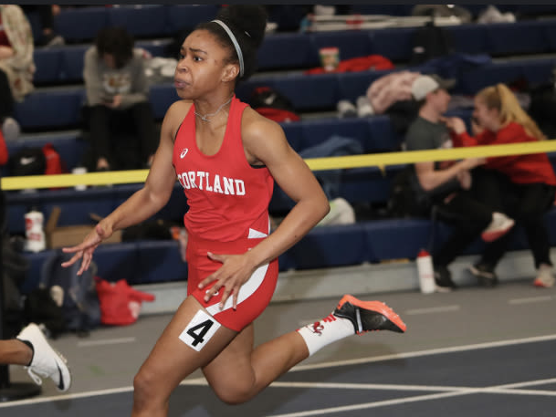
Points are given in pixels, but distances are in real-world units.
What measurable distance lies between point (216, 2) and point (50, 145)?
9.38 meters

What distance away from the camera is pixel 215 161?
7.15m

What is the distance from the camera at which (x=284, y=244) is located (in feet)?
22.7

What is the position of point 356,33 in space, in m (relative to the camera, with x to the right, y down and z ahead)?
(0.87, -1.94, 20.76)

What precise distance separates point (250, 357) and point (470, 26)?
1390cm

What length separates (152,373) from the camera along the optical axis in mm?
7059

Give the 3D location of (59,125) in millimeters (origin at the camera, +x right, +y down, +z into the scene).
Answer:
(-2095, -798, 17955)

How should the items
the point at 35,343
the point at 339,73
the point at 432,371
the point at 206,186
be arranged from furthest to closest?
the point at 339,73
the point at 432,371
the point at 35,343
the point at 206,186

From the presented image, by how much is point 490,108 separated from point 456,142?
54cm

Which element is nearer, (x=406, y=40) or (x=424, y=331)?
(x=424, y=331)

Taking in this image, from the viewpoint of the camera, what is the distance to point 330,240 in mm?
15597

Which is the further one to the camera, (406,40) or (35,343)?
(406,40)

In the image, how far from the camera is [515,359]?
11.6 m

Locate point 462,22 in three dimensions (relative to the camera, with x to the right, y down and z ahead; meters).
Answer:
(2.19, -2.21, 22.23)

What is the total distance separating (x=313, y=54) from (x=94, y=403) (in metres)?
10.4

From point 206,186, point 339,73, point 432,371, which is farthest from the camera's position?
point 339,73

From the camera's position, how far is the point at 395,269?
51.6ft

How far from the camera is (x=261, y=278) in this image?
24.7ft

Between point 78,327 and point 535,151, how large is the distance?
12.3 ft

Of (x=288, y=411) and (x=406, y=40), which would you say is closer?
(x=288, y=411)

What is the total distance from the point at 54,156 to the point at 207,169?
8656 mm

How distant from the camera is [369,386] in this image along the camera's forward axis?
35.4 ft

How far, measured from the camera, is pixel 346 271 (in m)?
15.5
